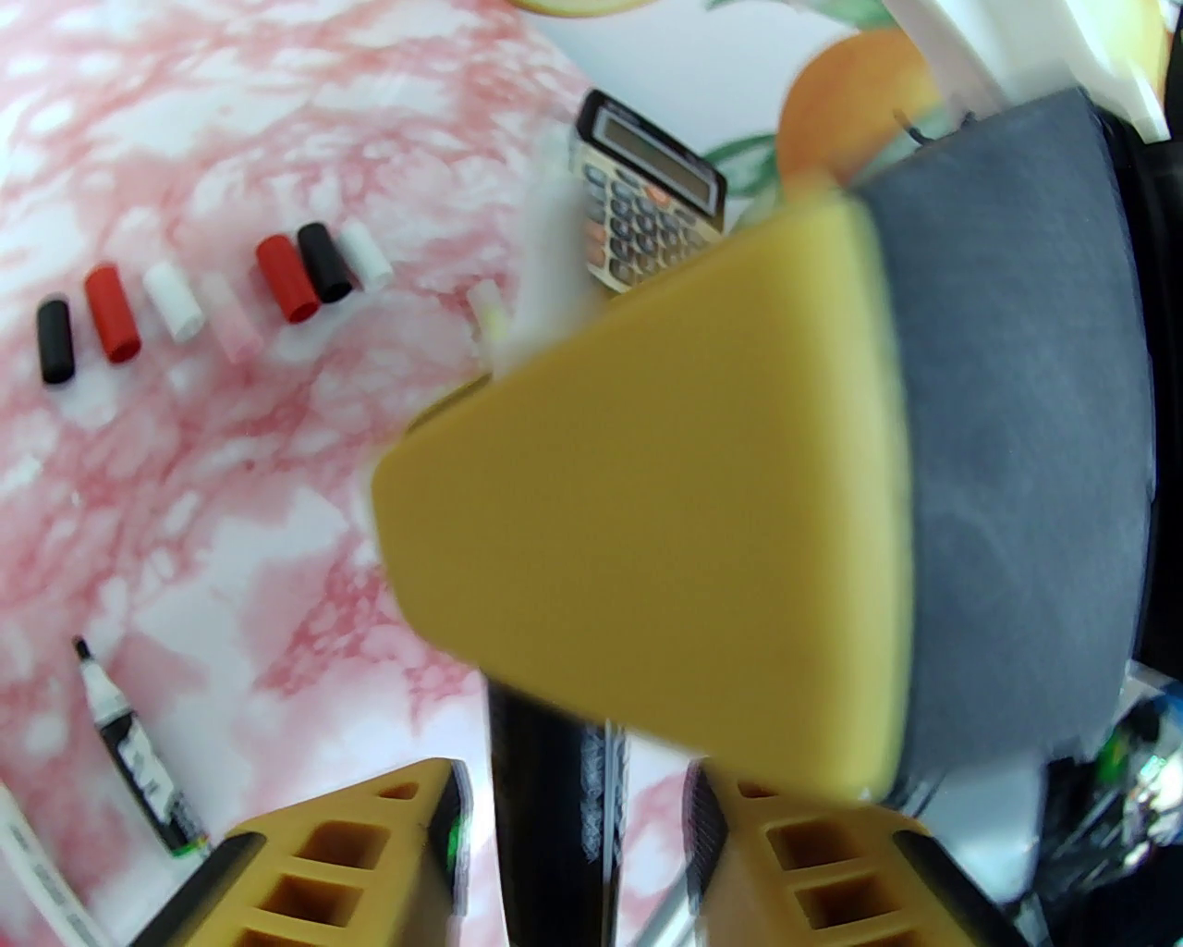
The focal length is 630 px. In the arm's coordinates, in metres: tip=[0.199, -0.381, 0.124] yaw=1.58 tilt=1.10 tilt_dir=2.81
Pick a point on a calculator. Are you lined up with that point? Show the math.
Calculator: pixel (648, 209)
Going straight down, the gripper lands at: (341, 772)
Gap right in the picture ≈ 0.142 m
Gap up in the picture ≈ 0.350 m
Picture right, in the arm's axes = (cos(yaw), sin(yaw)) = (cos(1.58), sin(1.58)) = (-0.009, 1.000)
Picture up, in the arm's axes = (-sin(yaw), cos(yaw)) = (-1.000, -0.009)
Move = gap right × picture right + gap up × picture up = 0.142 × (-0.009, 1.000) + 0.350 × (-1.000, -0.009) = (-0.351, 0.139) m
Goal = tip + move = (0.199, -0.381) + (-0.351, 0.139) = (-0.152, -0.242) m
Length of the move = √((-0.351)² + 0.139²) = 0.378 m
Lined up (within 0.02 m)? 0.378 ≥ 0.02, so no
